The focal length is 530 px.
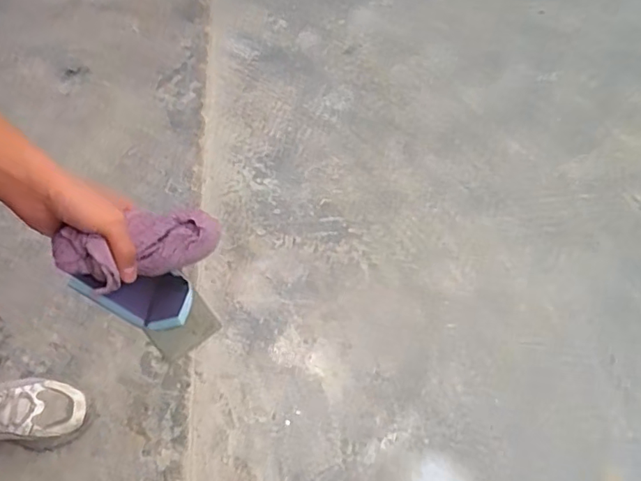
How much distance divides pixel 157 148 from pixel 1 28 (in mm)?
547

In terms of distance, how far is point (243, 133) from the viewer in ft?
3.833

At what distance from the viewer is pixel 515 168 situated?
3.634ft

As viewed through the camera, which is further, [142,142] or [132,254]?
[142,142]

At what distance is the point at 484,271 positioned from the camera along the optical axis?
991mm

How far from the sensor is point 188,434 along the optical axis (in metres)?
0.850

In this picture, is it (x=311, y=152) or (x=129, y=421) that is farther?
(x=311, y=152)

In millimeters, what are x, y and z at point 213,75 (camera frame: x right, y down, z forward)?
(-249, -381, 1233)

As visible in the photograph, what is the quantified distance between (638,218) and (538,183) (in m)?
0.194

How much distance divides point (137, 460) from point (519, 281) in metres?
0.717

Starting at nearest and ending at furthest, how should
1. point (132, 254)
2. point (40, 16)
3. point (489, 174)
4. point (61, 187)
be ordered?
point (61, 187)
point (132, 254)
point (489, 174)
point (40, 16)

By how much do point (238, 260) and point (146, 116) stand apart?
390 millimetres

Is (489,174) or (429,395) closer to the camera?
(429,395)

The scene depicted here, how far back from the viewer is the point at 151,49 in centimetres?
122.0

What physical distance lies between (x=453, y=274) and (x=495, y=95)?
0.436 metres

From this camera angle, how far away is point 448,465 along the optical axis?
83.4 centimetres

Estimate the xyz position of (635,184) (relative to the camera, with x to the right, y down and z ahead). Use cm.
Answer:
(63.6, -11.2, 107.9)

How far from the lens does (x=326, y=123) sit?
1178 mm

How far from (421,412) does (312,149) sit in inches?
22.45

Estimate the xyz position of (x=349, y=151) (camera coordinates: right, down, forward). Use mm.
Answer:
(63, -191, 1150)

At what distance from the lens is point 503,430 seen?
85.8cm

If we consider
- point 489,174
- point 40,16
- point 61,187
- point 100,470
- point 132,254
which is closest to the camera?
point 61,187

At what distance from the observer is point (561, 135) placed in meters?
1.144
